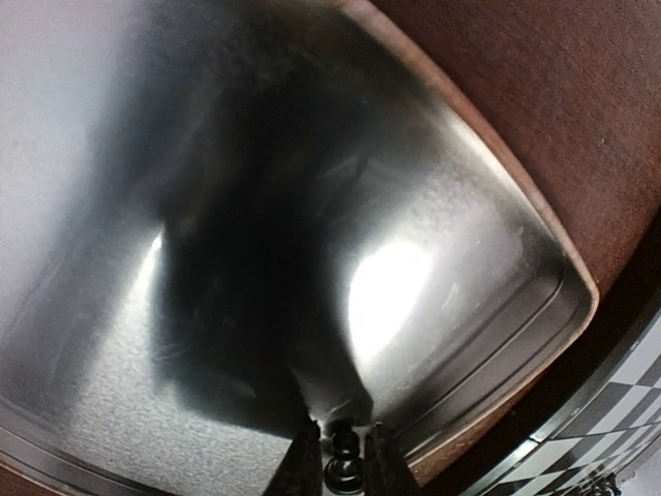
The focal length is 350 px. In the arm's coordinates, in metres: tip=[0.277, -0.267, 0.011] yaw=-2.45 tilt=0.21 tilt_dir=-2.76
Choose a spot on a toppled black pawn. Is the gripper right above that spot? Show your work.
Toppled black pawn: at (343, 474)
Spot straight below the gripper: (343, 438)
Offset right in the image ≈ -0.002 m
Offset up in the image ≈ -0.005 m
Image right, in the arm's axes = (cos(yaw), sin(yaw)) = (cos(-2.45), sin(-2.45)) = (-0.770, -0.638)
Image up, in the arm's axes = (-sin(yaw), cos(yaw)) = (0.638, -0.770)
Move = offset right * image right + offset up * image up = -0.002 * (-0.770, -0.638) + (-0.005) * (0.638, -0.770) = (-0.002, 0.005) m
Target = tip + move = (0.277, -0.267) + (-0.002, 0.005) = (0.275, -0.262) m
Length of the move = sqrt((-0.002)^2 + 0.005^2) = 0.005 m
Lined up (within 0.02 m)? 0.005 < 0.02, so yes
